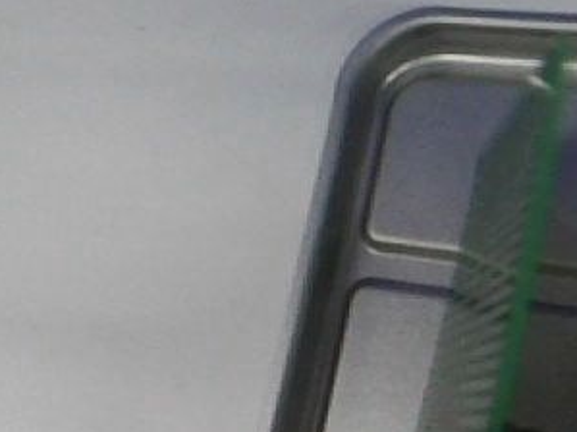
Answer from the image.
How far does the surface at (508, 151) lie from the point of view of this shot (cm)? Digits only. 17.0
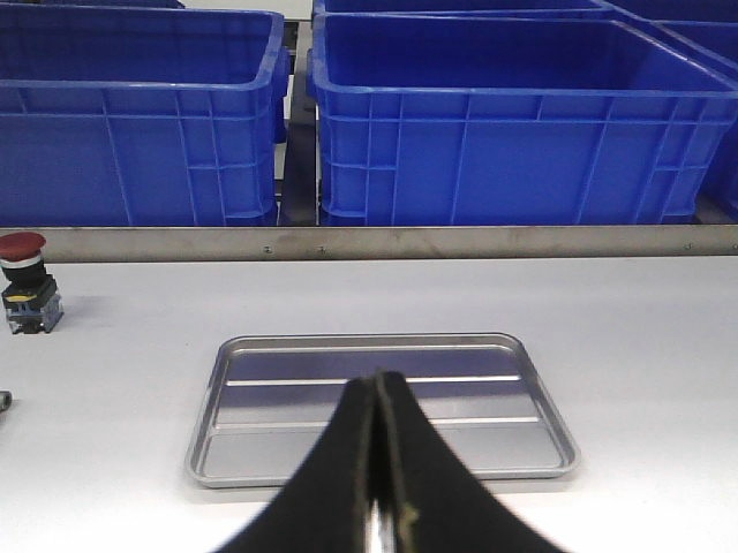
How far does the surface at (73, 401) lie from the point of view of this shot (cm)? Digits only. 39.5
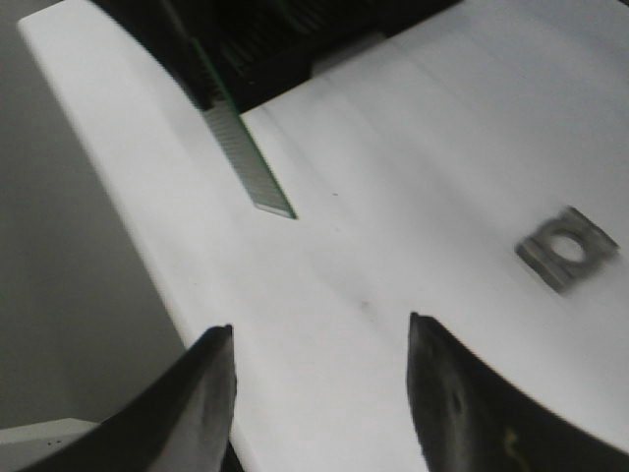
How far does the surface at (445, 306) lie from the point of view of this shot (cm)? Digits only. 31.3
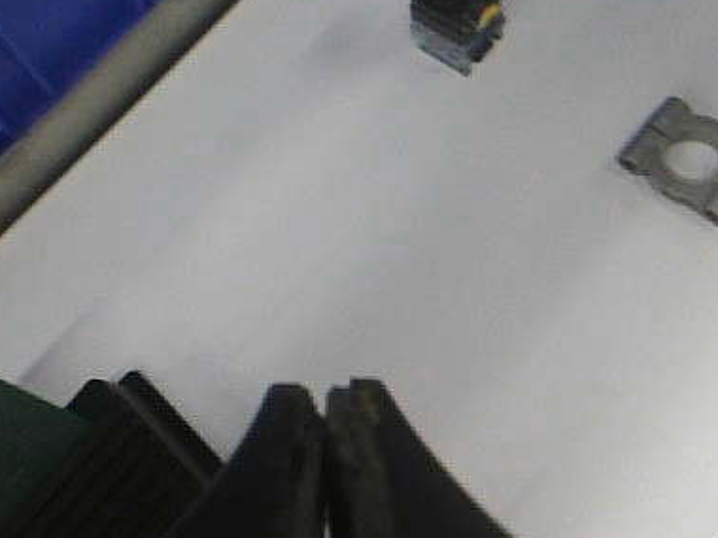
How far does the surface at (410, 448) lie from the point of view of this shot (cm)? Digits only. 10.4
